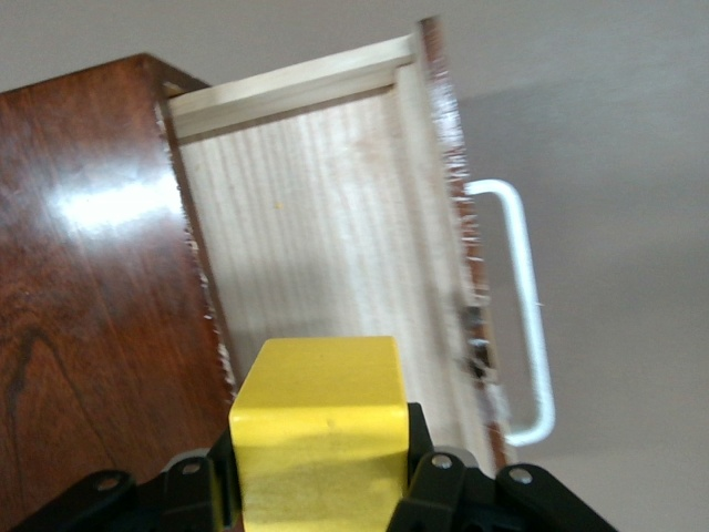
Of the spot at pixel (x=372, y=69) and the spot at pixel (x=504, y=323), the one with the larger depth is the spot at pixel (x=504, y=323).
Of the yellow block @ (x=319, y=438) and the spot at pixel (x=183, y=82), the one with the larger depth is the spot at pixel (x=183, y=82).
Of the spot at pixel (x=402, y=423) and the spot at pixel (x=170, y=449), the one with the larger depth is the spot at pixel (x=170, y=449).
Of the spot at pixel (x=30, y=472) and the spot at pixel (x=680, y=444), the one with the larger depth is the spot at pixel (x=680, y=444).
The estimated distance from the spot at pixel (x=170, y=449) to the spot at pixel (x=402, y=423) is 16 cm.
The 3D distance between the spot at pixel (x=30, y=472) and the yellow block @ (x=319, y=438) comes to 21 cm.
